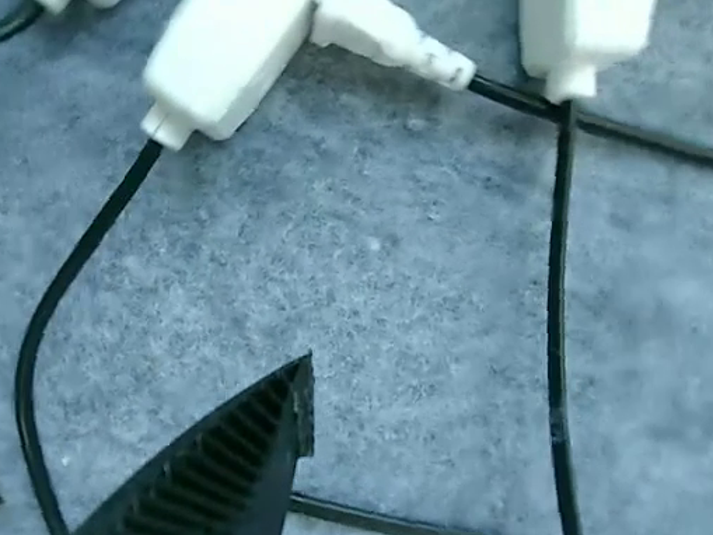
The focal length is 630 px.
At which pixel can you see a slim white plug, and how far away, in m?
(384, 30), 0.143 m

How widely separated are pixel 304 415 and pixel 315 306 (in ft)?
0.153

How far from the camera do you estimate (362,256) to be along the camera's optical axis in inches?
6.52

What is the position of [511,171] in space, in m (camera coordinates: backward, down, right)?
(-0.166, -0.025, 0.040)

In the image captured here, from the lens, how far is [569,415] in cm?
16.8

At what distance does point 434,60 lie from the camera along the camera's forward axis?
148 mm

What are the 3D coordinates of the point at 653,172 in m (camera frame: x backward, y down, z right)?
(-0.166, -0.024, 0.077)

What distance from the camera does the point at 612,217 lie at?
0.166m

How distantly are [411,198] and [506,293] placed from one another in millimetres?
35

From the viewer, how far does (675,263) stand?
6.57 inches

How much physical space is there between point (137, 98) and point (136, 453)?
9.3cm

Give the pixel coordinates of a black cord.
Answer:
[31,374]

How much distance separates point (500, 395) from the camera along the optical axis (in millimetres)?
167

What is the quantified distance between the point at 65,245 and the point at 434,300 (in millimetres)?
98

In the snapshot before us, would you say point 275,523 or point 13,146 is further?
point 13,146

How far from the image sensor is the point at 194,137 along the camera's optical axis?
0.164 m

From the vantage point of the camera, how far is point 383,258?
0.166 metres

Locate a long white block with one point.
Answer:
[230,44]

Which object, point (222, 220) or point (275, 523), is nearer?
point (275, 523)
